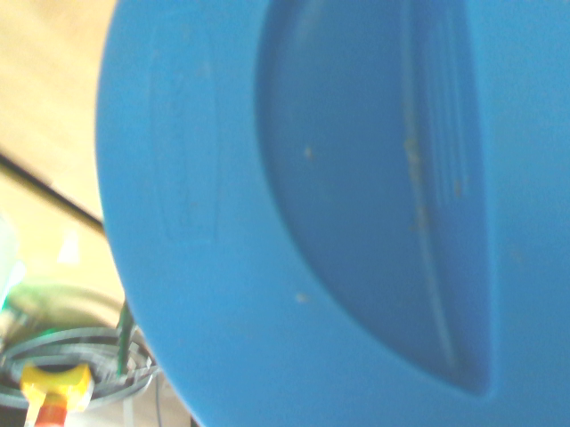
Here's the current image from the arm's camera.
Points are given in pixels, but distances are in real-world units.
Measured point to point, the point at [87, 94] and the point at [100, 36] are four centimetres apart.
The camera depth at the point at [69, 153] is forty centimetres.
The picture puts the point at [51, 350] at a depth of sixty-six centimetres.
Going straight from the point at [104, 358] to the point at [69, 153] covers thirty-six centimetres.
The camera's distance to the point at [104, 358] comes out to sixty-seven centimetres.
From the viewpoint of this photo, the point at [100, 36] is thirty-four centimetres away.
